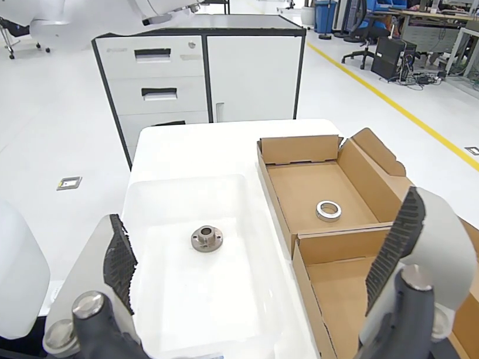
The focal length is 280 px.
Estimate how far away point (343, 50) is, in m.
4.464
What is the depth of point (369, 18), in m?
4.215
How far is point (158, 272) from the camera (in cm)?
45.6
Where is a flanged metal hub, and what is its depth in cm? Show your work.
Location: (207, 239)
Edge pixels: (191, 239), (223, 239)
Size in pixels = 223 - 191 = 32 px
Actual size ≈ 5.5 cm
Distance = focal length · actual size / size in pixels = 280 · 5.5 / 32 = 48.1 cm
